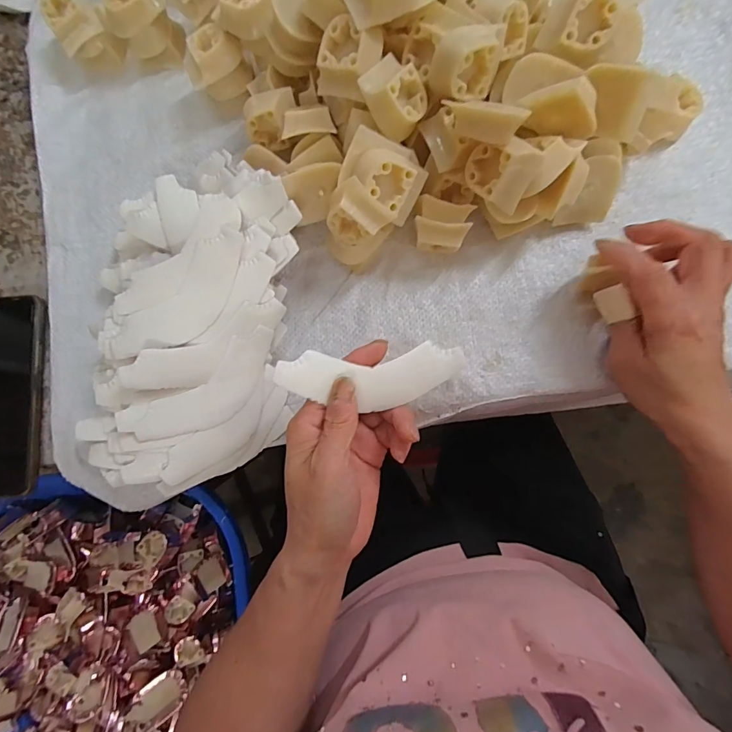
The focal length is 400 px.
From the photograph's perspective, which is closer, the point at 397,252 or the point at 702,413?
the point at 702,413

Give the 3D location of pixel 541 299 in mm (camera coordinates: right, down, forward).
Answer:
(130, -51, 313)

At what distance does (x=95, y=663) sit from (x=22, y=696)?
17.2 cm

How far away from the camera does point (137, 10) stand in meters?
0.313

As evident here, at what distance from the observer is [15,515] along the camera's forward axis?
17.13 inches

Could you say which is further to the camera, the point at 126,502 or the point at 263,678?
the point at 126,502

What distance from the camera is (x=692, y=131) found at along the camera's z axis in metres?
0.322

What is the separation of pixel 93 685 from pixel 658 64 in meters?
0.820

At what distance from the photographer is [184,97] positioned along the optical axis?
1.124 ft

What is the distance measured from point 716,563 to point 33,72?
2.149ft

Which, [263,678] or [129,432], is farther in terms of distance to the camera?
[129,432]

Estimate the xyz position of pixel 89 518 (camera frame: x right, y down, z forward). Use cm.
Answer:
(-32.7, 17.8, 45.2)

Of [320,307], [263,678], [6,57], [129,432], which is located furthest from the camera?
[6,57]

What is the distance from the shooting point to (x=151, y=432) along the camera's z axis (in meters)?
0.277

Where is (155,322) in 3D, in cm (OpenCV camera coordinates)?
(-14.8, -3.0, 26.9)

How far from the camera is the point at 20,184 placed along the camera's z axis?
34.3cm

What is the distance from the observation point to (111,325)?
0.877ft

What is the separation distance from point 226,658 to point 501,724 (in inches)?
6.42

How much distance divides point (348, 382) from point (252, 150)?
191 mm

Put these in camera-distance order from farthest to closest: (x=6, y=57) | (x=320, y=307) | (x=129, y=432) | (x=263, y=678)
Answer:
1. (x=6, y=57)
2. (x=320, y=307)
3. (x=129, y=432)
4. (x=263, y=678)

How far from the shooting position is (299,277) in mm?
325

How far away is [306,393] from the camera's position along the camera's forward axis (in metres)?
0.243

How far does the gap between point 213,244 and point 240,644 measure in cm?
25.6
